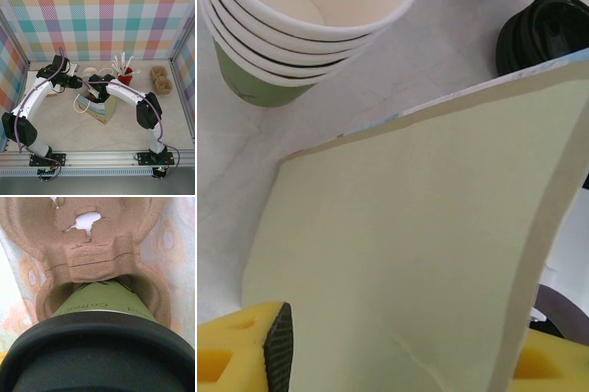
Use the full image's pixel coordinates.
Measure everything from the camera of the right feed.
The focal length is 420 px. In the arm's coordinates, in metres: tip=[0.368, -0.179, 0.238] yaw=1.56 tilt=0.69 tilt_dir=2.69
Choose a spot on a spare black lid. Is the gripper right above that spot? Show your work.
Spare black lid: pixel (552, 28)
Spot straight below the gripper: (255, 265)
Gap right in the picture ≈ 0.242 m
Gap up in the picture ≈ 0.191 m
Picture right, in the arm's axes = (cos(yaw), sin(yaw)) = (cos(1.56), sin(1.56)) = (0.011, 1.000)
Picture up, in the arm's axes = (-sin(yaw), cos(yaw)) = (-1.000, 0.011)
Move = gap right × picture right + gap up × picture up = 0.242 × (0.011, 1.000) + 0.191 × (-1.000, 0.011) = (-0.188, 0.244) m
New position = tip + move = (0.368, -0.179) + (-0.188, 0.244) = (0.180, 0.065) m
Length of the move = √((-0.188)² + 0.244²) = 0.308 m
Lined up (within 0.02 m)? 0.308 ≥ 0.02, so no
